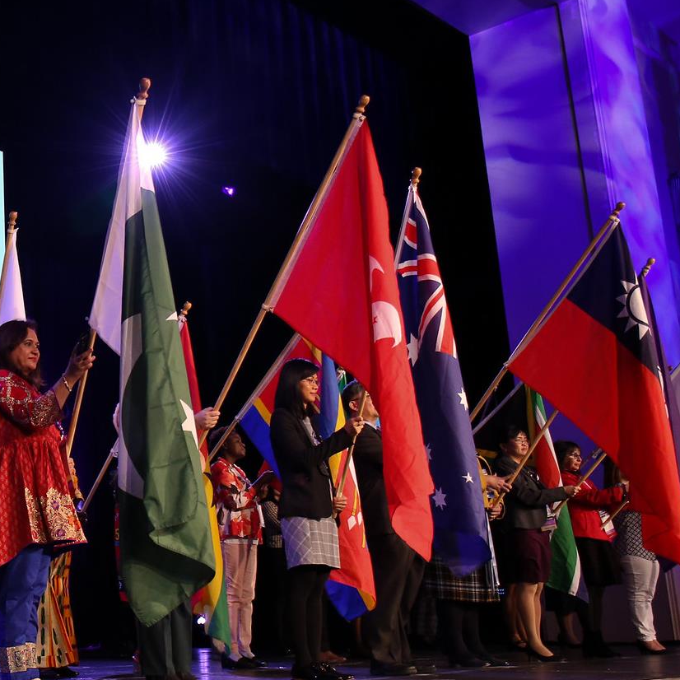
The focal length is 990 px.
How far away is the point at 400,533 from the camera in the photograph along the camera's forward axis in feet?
11.8

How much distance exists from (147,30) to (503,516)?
185 inches

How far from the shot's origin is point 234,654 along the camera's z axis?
5302 millimetres

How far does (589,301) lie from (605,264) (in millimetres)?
244

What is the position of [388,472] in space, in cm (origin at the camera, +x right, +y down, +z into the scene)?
(19, 50, 376)

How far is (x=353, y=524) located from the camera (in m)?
4.76

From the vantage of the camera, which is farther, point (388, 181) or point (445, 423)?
point (388, 181)

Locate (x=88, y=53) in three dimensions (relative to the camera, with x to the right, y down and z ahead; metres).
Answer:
(-1.89, -2.16, 7.48)

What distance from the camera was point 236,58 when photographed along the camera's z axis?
824 centimetres

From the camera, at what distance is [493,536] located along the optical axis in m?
6.59

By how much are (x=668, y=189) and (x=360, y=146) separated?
6.05 m

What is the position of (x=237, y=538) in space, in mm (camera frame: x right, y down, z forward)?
(-578, 1122, 5604)

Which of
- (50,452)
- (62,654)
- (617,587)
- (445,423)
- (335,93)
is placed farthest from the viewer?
(335,93)

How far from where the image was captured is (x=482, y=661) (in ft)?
15.1

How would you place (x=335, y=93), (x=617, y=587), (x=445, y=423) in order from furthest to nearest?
(x=335, y=93) → (x=617, y=587) → (x=445, y=423)

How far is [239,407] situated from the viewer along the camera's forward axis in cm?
898

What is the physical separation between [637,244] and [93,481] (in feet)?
15.8

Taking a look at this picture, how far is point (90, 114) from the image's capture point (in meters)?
7.58

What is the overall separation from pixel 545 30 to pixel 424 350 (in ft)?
18.1

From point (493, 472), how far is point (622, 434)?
3.79ft

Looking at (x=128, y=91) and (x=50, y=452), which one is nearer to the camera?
(x=50, y=452)

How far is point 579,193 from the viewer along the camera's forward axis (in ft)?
28.0

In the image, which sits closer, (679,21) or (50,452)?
(50,452)
